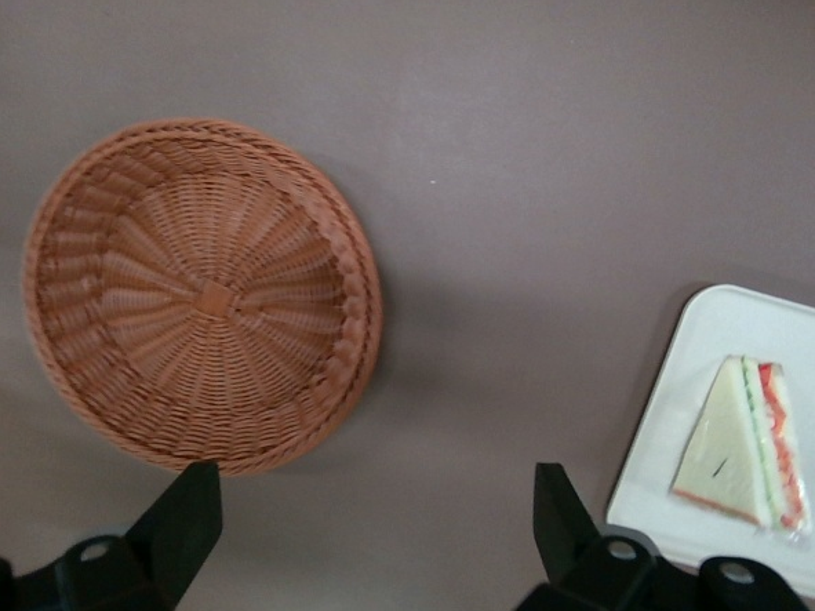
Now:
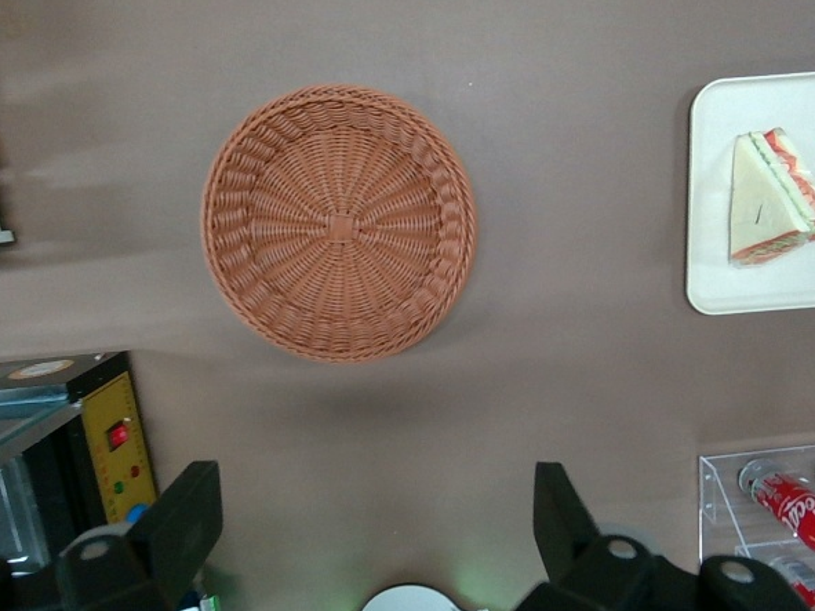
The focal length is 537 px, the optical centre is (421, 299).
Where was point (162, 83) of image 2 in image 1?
[47, 41]
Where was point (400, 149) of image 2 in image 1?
[318, 231]
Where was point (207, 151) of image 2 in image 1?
[82, 145]
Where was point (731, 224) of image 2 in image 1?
[685, 454]
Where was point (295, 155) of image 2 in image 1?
[187, 191]
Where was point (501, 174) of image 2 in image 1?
[434, 301]
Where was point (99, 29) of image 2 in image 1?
out of view
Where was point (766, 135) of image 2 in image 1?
[760, 367]
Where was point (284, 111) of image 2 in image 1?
[178, 139]
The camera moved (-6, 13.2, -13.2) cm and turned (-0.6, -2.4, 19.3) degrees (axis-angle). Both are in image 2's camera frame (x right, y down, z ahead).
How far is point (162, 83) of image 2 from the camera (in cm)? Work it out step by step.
Same point in image 1: (47, 41)
Lens distortion: small
Without the rotation = (47, 41) rotated by (0.6, 2.4, -19.3) degrees = (15, 173)
Shift in x = 15 - 162 = -147 px
Pixels from centre = 15 - 421 = -406 px
Depth = (focal length · move right - pixels from centre · move ahead) / shift = (537 · (-6) - (-406) · (-13.2)) / (-147) = (-3222 - 5359.2) / (-147) = -8581.2 / (-147) = 58.4 cm
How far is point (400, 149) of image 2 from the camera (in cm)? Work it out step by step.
Same point in image 1: (318, 231)
Lens distortion: small
Without the rotation = (318, 231) rotated by (0.6, 2.4, -19.3) degrees = (323, 260)
Shift in y = 260 - 149 = 111 px
Pixels from centre = 260 - 299 = -39 px
Depth = (focal length · move down - pixels from centre · move ahead) / shift = (537 · 13.2 - (-39) · (-13.2)) / 111 = (7088.4 - 514.8) / 111 = 6573.6 / 111 = 59.2 cm
